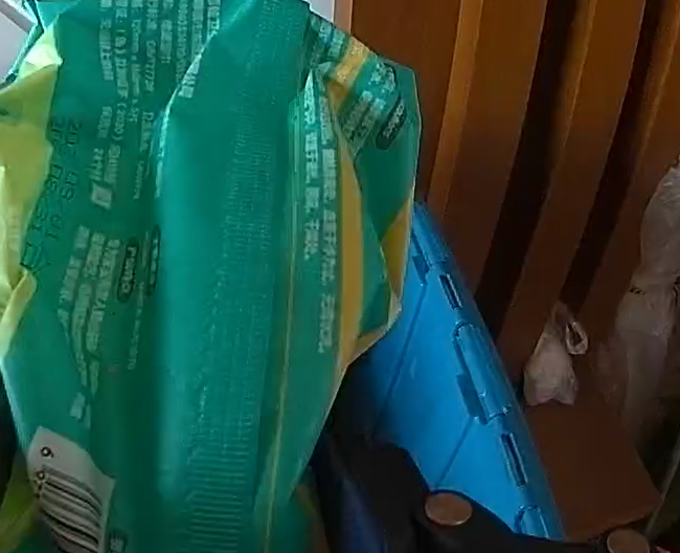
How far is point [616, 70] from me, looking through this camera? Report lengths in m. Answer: ~0.676 m
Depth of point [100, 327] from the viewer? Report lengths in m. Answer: ~0.090 m
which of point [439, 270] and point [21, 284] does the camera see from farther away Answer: Point [439, 270]
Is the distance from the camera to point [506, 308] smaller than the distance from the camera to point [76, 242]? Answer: No
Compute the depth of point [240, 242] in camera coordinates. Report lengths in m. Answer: ~0.096 m
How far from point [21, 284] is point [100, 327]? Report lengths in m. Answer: ~0.014 m
